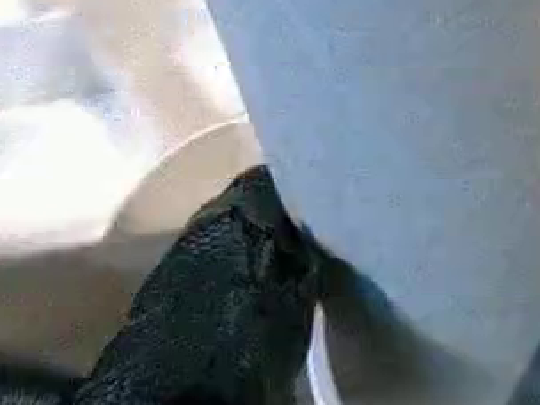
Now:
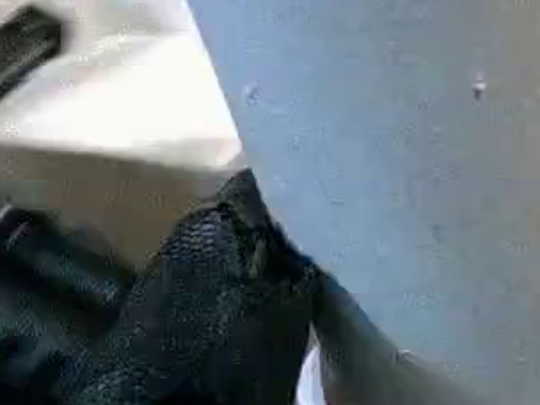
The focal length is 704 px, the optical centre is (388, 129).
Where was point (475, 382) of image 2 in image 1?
moved
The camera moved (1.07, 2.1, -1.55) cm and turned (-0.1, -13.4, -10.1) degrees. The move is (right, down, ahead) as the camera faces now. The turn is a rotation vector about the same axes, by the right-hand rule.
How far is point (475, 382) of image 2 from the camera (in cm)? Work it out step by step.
In image 1: it moved, so can't triangulate
Depth by eye ~ 7.4 cm
